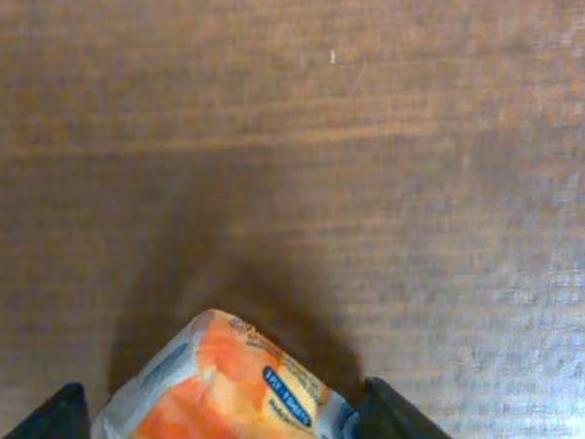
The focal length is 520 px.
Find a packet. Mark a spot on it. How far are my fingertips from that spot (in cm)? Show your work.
Where the fingertips would meet: at (223, 409), depth ≈ 9.5 cm
Packet: at (223, 430), depth ≈ 7.5 cm
Ahead = object depth − fingertip depth = 7.5 − 9.5 = -2.0 cm
Right of the fingertips ≈ 0.0 cm
Down from the fingertips ≈ -0.4 cm
Straight-line distance = √(ahead² + right² + down²) = √((-2.0)² + 0.0² + (-0.4)²) = 2.0 cm
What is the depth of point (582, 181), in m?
0.09
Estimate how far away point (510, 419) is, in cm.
9.7
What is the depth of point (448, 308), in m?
0.10
